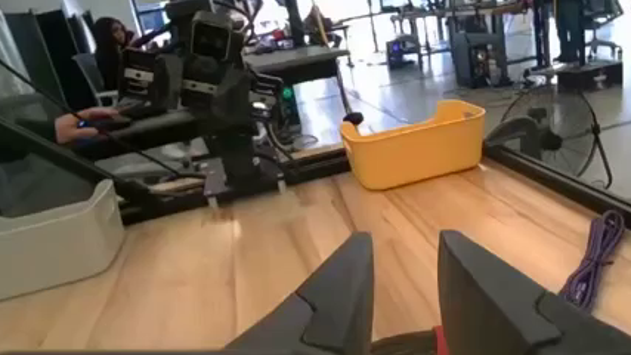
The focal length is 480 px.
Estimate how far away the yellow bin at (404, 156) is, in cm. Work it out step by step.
True size ≈ 19.2 cm
Opposite edges: (348, 159), (482, 128)
Size in the image = √((482 - 348)² + (159 - 128)²) = 138 px
Depth = focal length × true size / size in the image = 480 × 19.2 / 138 = 66.8 cm
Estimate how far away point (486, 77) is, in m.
4.785
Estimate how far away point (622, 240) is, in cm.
45.0
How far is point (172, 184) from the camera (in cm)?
84.8
